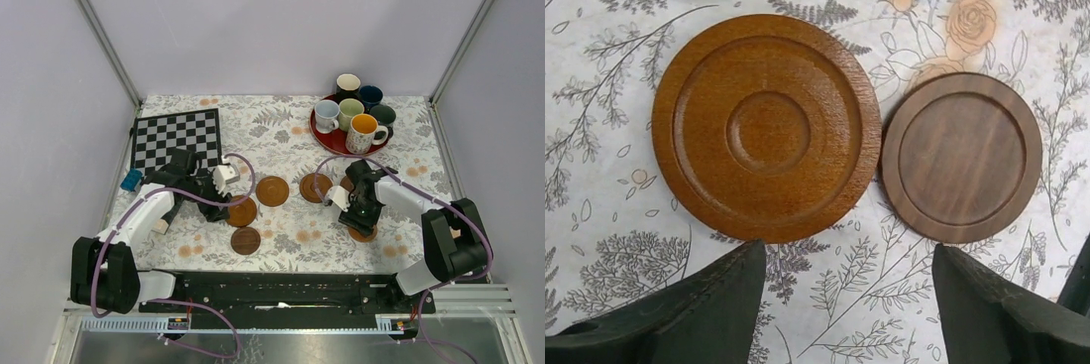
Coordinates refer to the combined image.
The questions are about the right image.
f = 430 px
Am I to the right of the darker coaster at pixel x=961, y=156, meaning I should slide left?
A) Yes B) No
B
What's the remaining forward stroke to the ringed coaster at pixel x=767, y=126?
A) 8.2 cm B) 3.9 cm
A
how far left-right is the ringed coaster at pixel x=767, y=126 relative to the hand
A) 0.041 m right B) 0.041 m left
B
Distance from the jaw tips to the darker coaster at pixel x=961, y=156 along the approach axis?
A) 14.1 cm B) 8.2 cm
B
